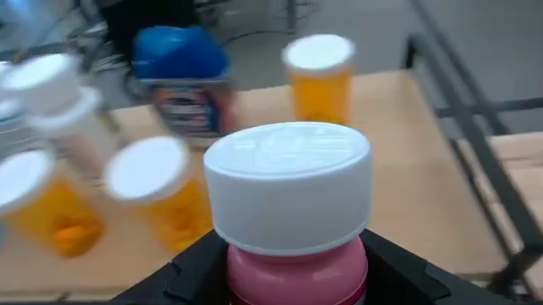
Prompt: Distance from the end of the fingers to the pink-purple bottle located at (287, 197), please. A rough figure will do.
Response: 5 cm

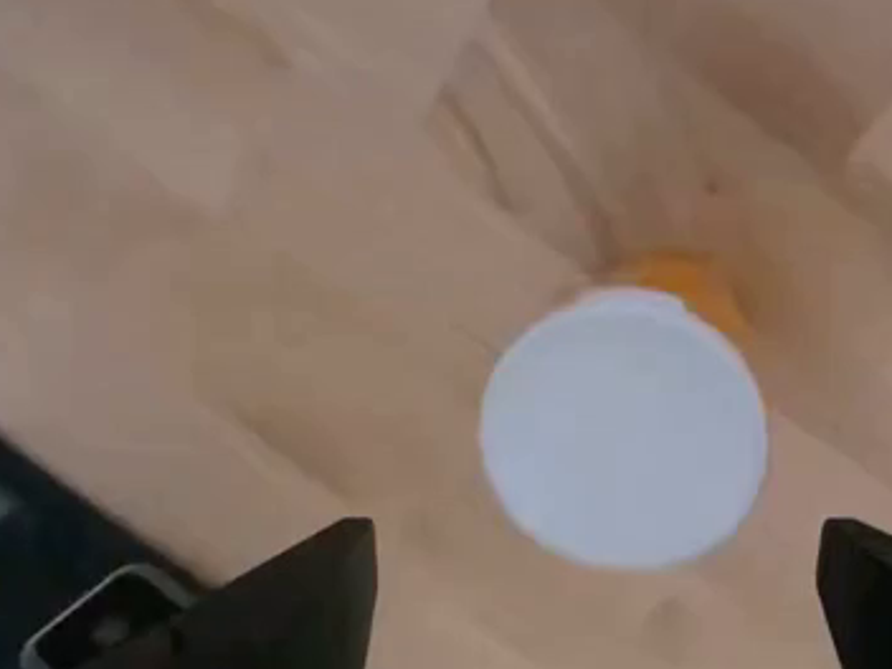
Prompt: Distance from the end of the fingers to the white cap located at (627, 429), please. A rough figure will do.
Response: 2 cm

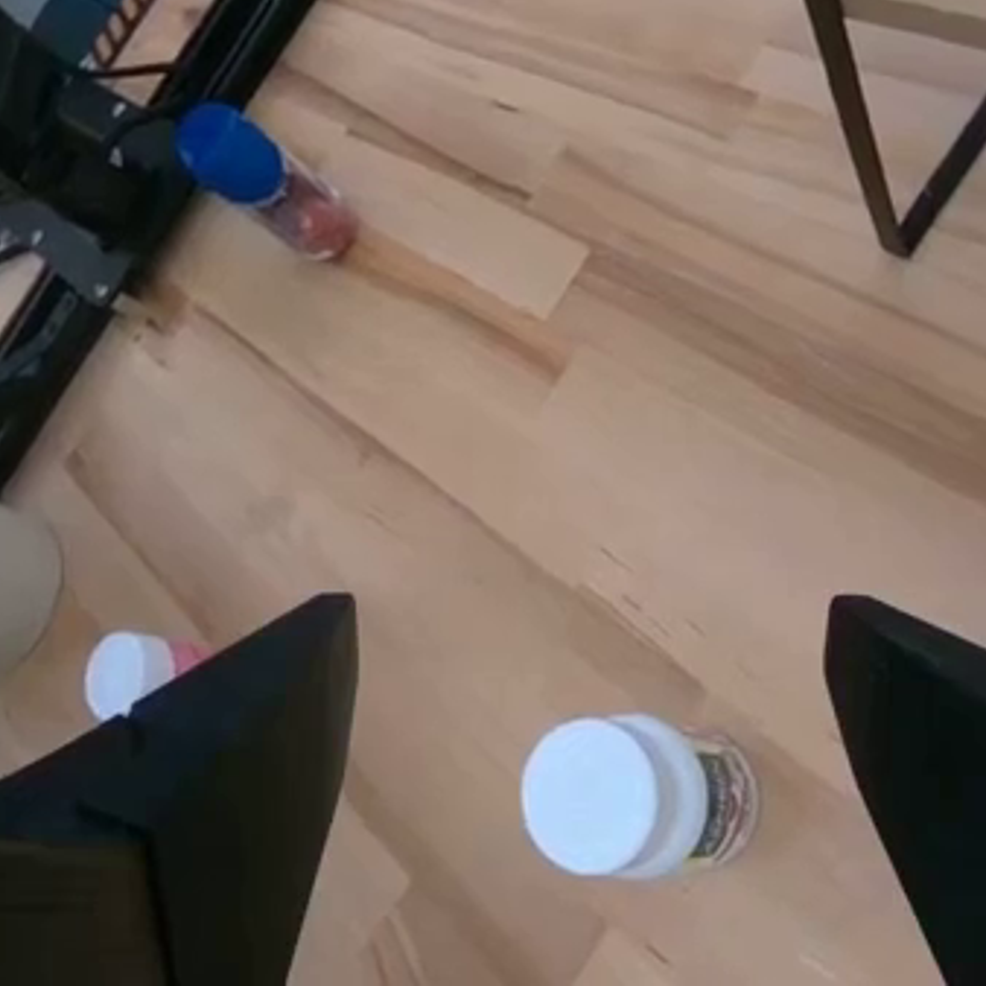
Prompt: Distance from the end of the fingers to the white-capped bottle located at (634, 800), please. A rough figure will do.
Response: 17 cm

